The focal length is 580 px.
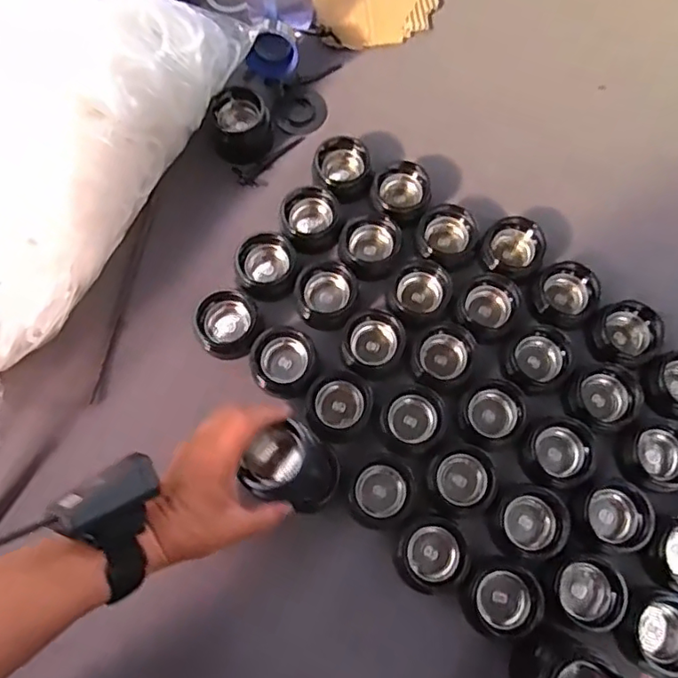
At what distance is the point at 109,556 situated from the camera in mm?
392

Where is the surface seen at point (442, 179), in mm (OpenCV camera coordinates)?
(118, -181, 653)

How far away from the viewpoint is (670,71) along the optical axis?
68.0cm

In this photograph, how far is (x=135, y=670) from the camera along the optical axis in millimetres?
523

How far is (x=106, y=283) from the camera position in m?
0.587

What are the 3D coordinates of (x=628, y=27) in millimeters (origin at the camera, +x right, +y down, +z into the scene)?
(359, -385, 708)

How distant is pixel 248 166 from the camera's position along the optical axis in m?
0.650

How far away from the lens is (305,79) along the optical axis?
685mm

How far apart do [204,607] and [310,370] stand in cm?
24.0

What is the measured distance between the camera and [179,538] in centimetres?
41.8

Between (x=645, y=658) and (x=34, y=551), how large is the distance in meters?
0.502

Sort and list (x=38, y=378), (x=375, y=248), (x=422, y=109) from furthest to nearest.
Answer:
(x=422, y=109) → (x=375, y=248) → (x=38, y=378)

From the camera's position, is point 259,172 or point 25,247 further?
point 259,172

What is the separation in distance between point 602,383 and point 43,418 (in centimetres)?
54.3

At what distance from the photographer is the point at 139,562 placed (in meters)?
0.411

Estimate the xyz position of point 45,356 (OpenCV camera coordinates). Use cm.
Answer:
(-27.9, 1.7, 55.9)

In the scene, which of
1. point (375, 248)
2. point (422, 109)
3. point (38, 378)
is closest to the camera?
point (38, 378)

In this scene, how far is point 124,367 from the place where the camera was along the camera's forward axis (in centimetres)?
57.9

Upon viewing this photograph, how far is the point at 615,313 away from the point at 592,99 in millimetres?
283

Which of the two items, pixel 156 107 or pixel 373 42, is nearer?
pixel 156 107

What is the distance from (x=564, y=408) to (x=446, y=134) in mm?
348

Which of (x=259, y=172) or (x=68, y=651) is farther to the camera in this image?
(x=259, y=172)

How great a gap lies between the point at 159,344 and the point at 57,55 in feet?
0.879
